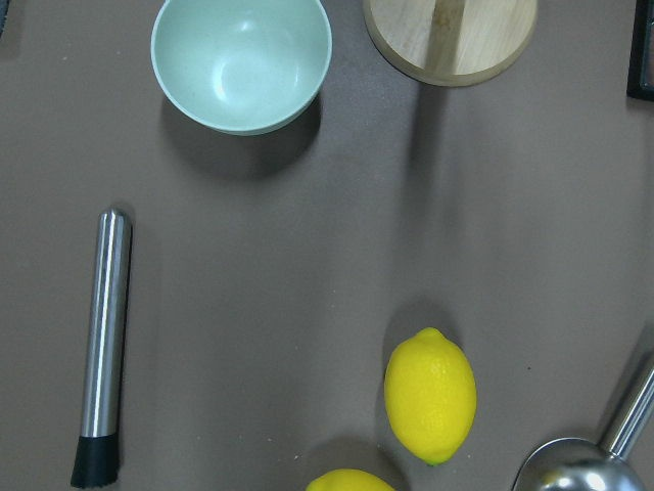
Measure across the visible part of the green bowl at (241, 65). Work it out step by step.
Real size ≈ 12.7 cm
Edge pixels: (153, 67), (327, 67)
Size in the image = 327 - 153 = 174 px
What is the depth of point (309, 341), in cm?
37.7
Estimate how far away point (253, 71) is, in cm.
40.0
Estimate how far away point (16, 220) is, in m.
0.39
